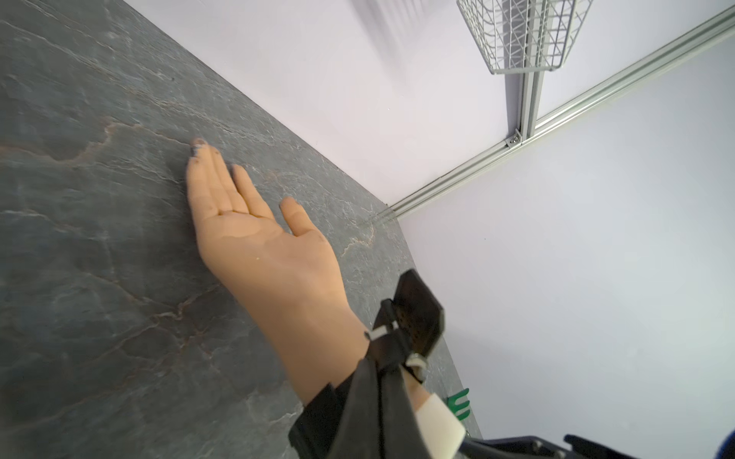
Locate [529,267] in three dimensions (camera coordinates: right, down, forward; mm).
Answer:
(380, 92, 618)

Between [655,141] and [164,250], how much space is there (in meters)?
0.897

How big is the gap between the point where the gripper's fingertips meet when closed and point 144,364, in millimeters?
118

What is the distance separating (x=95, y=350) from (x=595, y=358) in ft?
2.458

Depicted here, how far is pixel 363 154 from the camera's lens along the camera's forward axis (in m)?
0.537

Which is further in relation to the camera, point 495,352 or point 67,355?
point 495,352

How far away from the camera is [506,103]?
1.895 feet

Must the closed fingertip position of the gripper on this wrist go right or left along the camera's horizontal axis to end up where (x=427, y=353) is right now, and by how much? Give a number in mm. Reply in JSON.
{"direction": "right", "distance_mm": 18}

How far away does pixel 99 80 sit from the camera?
17.1 cm

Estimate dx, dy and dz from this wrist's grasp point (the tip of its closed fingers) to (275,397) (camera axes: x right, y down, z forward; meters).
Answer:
(-0.067, 0.061, 0.084)

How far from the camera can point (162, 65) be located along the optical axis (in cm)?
22.4

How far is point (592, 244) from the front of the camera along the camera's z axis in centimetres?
58.3

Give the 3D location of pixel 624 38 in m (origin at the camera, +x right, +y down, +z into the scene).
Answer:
(0.511, -0.355, 0.519)

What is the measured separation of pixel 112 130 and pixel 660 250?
2.817 feet

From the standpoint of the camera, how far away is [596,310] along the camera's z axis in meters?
0.551

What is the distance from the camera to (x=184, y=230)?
176mm

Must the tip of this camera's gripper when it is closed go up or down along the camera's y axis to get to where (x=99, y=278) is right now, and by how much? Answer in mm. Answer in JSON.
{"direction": "up", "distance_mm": 26}

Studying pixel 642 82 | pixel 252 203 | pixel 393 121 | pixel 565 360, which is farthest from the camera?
pixel 642 82

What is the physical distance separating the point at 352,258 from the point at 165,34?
30.5cm

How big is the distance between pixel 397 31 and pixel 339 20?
90 millimetres

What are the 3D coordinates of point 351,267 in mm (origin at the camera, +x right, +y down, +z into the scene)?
(-27, 54, 366)

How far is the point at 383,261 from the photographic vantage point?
19.24 inches

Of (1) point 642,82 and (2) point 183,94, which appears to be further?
(1) point 642,82

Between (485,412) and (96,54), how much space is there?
0.771 meters

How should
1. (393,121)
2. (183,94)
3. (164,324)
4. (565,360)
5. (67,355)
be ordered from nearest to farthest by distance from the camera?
1. (67,355)
2. (164,324)
3. (183,94)
4. (393,121)
5. (565,360)

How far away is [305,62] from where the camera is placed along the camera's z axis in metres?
0.348
